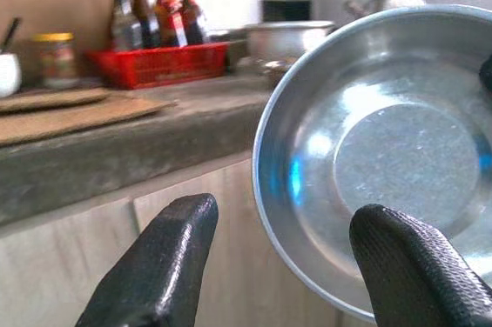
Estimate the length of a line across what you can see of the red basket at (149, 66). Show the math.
Physical size ≈ 30.3 cm
Opposite edges: (99, 70), (225, 62)
Size in the image = √((225 − 99)² + (70 − 62)²) = 126 px
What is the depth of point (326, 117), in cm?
20.3
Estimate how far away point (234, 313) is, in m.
0.69
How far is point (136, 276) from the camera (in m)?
0.06
